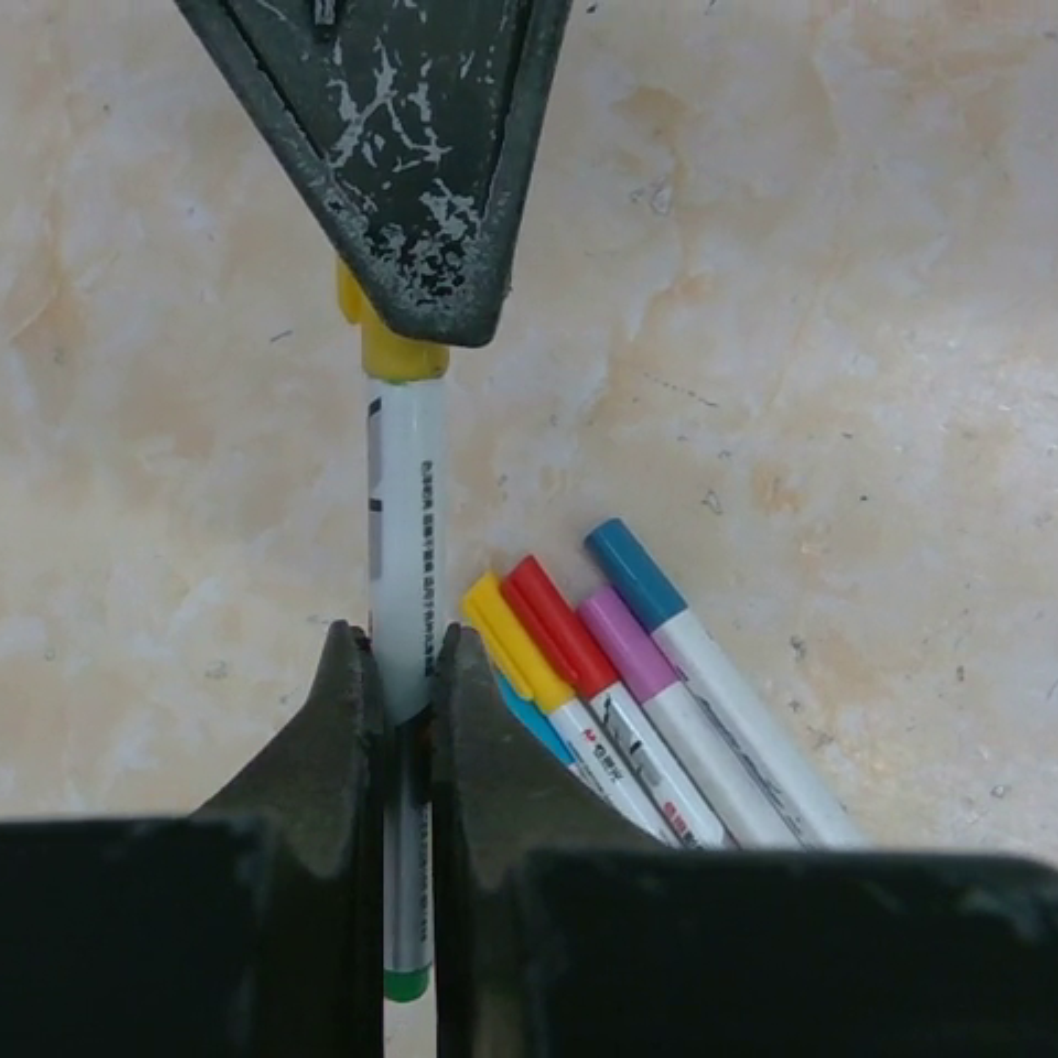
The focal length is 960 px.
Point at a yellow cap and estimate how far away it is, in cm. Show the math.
Location: (514, 651)
Opposite edges: (473, 587), (556, 709)
Apparent span = sqrt((556 - 473)^2 + (709 - 587)^2) = 148 px
True span ≈ 3.9 cm
Depth = focal length * true span / apparent span = 960 * 3.9 / 148 = 25.3 cm
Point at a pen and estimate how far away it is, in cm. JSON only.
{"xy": [534, 596], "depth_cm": 25.4}
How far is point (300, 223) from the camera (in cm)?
29.9
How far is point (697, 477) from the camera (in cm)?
25.4
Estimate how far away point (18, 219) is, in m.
0.334
